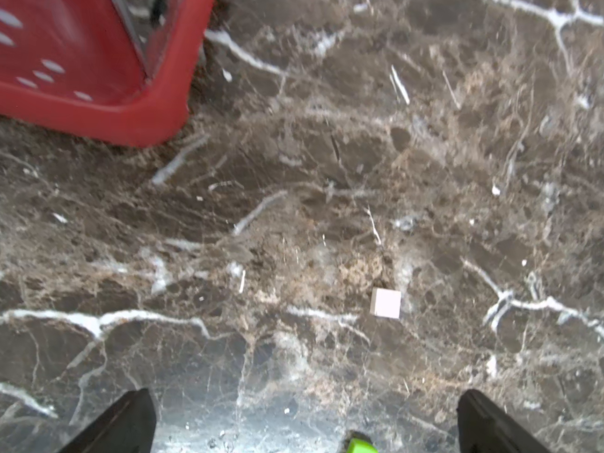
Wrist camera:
To tow the red toaster at (17, 37) toward the nearer side edge of the picture, do you pull it left?

yes

After a pan to centre the red toaster at (17, 37) that stops halfway, on which side of centre does the red toaster at (17, 37) remain, left or right?

left

